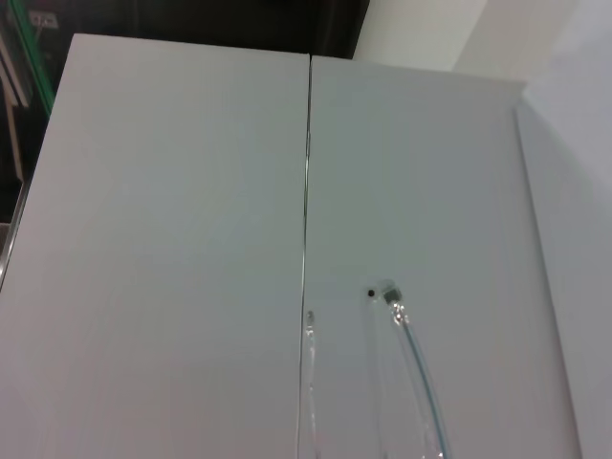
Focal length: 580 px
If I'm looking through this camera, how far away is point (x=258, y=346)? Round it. I'd estimate 78 centimeters.
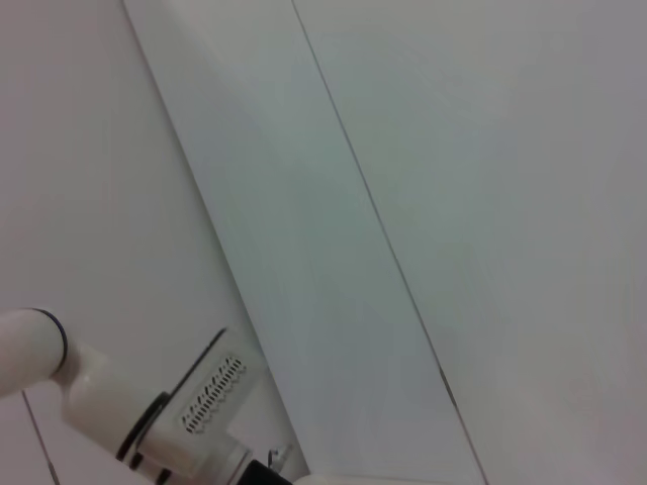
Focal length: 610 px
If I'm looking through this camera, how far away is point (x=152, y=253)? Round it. I'd estimate 102 centimeters.
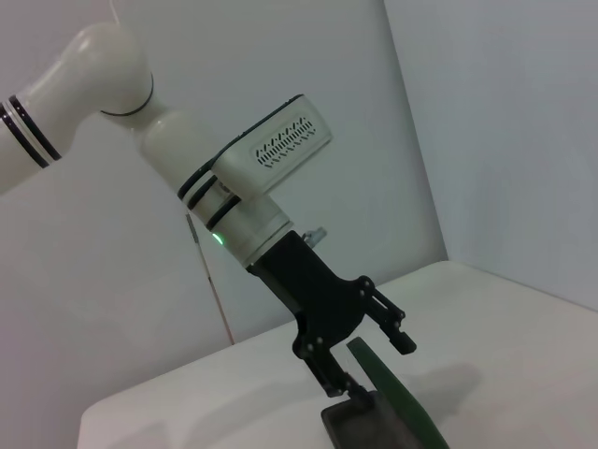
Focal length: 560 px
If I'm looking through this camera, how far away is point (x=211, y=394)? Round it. I'd estimate 69 centimeters.
